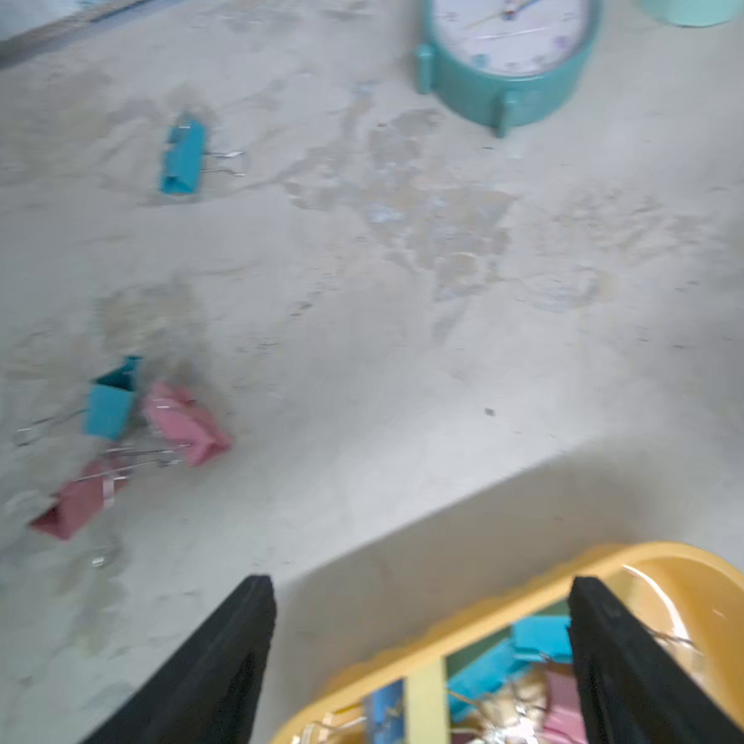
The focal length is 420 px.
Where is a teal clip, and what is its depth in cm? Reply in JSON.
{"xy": [111, 396], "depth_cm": 23.8}
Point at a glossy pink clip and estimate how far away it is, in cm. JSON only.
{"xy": [181, 422], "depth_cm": 24.5}
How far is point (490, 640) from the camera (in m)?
0.218
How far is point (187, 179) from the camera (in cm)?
29.2
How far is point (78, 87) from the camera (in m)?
0.319
